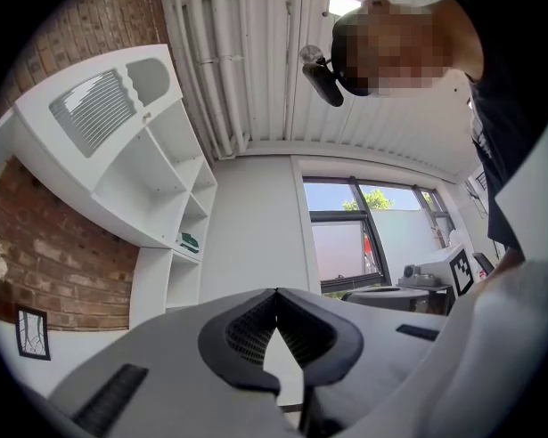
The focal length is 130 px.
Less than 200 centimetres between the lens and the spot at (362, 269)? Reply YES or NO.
YES
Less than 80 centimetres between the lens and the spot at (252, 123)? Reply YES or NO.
NO
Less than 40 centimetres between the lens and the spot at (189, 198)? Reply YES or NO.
NO
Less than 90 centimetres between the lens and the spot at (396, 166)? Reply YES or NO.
NO
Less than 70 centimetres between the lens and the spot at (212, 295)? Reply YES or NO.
NO
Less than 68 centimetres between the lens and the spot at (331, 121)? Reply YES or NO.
NO
